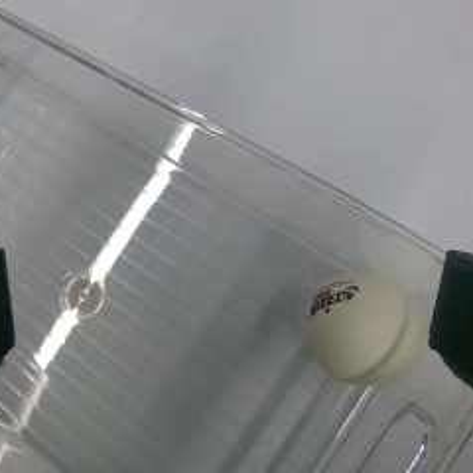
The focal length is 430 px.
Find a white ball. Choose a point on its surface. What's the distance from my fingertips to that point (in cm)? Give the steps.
Where the fingertips would meet: pixel (219, 265), depth ≈ 11.4 cm
White ball: pixel (365, 334), depth ≈ 14.2 cm
Forward = object depth - fingertip depth = 14.2 - 11.4 = 2.8 cm
Right of the fingertips ≈ 5.1 cm
Down from the fingertips ≈ 2.5 cm
Straight-line distance = √(forward² + right² + down²) = √(2.8² + 5.1² + 2.5²) = 6.3 cm
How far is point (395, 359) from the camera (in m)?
0.14
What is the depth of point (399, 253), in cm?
18.4
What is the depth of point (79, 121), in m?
0.22
